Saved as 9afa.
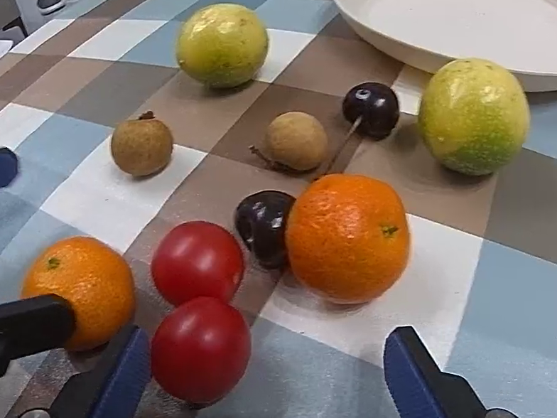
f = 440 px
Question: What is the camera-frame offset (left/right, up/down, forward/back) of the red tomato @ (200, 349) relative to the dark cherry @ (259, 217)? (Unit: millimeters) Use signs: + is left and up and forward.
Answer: (15, -36, -36)

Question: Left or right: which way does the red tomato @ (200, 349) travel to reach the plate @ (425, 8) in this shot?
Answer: right

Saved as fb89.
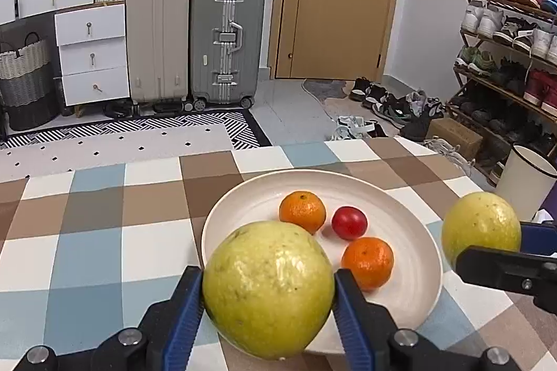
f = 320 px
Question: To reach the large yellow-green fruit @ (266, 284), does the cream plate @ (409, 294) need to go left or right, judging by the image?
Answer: left

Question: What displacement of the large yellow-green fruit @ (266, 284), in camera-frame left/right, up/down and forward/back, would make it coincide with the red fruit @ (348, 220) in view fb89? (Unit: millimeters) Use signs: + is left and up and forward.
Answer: (-70, 3, 177)

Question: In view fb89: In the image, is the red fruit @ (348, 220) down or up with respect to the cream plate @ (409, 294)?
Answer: up

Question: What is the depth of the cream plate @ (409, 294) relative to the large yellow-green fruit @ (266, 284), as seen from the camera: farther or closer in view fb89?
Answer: farther

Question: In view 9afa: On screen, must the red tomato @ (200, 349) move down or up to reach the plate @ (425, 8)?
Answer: up

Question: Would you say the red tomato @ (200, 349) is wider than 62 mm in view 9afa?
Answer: No

